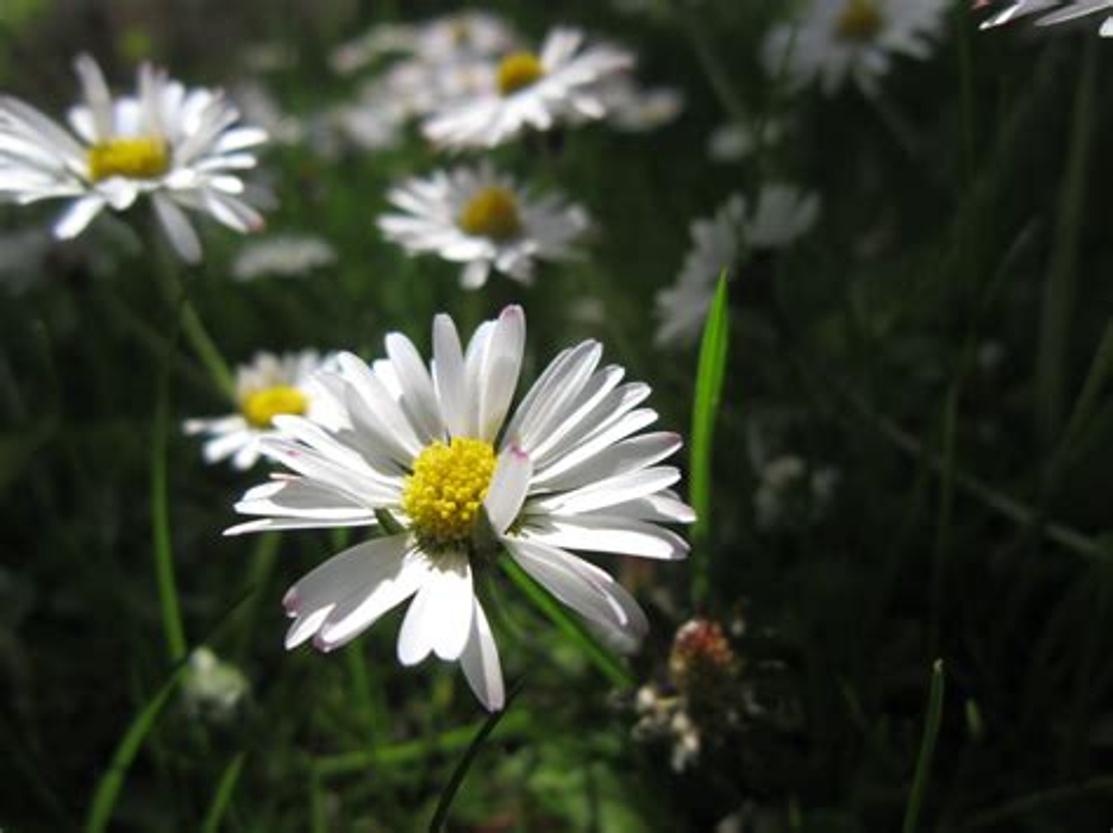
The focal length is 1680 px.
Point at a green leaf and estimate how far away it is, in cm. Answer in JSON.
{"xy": [705, 432], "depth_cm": 10.3}
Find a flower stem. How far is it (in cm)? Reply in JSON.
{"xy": [191, 317], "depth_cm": 13.4}
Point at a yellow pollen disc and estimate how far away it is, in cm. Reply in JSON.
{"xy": [447, 489], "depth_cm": 9.6}
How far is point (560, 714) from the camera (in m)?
0.123
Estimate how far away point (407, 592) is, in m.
0.090
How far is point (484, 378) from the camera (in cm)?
9.8
